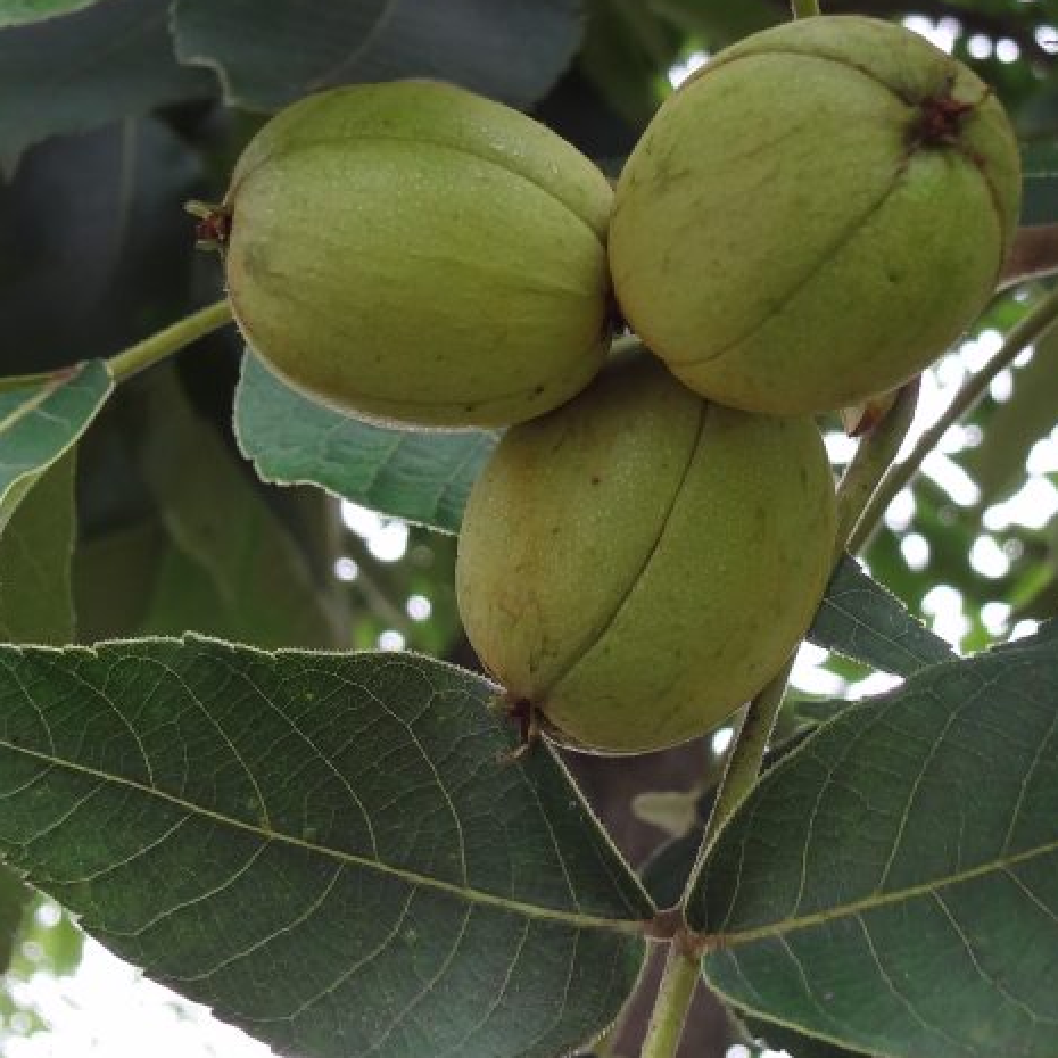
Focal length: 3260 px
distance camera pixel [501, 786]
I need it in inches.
Approximately 12.8 inches
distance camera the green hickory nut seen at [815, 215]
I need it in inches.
Approximately 12.2 inches
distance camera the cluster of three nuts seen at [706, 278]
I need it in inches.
Approximately 12.3 inches
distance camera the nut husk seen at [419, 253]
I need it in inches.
Approximately 12.6 inches
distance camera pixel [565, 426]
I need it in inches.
Approximately 13.1 inches
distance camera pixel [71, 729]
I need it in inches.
Approximately 12.0 inches
